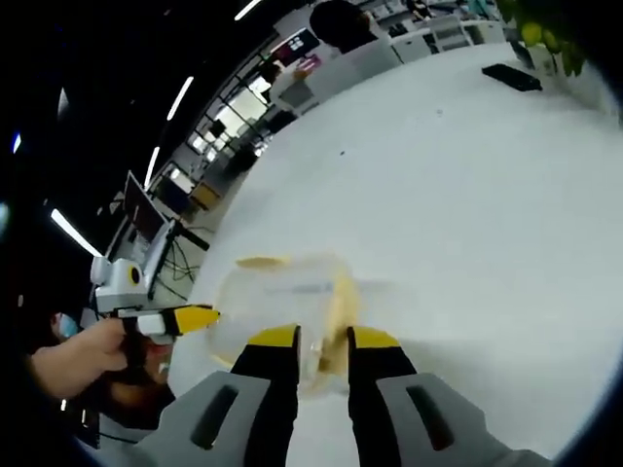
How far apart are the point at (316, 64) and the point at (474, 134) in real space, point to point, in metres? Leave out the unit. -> 3.019
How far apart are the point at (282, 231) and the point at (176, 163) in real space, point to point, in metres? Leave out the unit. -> 6.075
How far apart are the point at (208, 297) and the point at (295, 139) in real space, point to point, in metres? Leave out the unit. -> 0.582
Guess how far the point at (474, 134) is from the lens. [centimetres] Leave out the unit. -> 20.4
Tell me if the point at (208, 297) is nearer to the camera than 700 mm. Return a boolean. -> true
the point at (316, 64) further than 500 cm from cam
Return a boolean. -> false
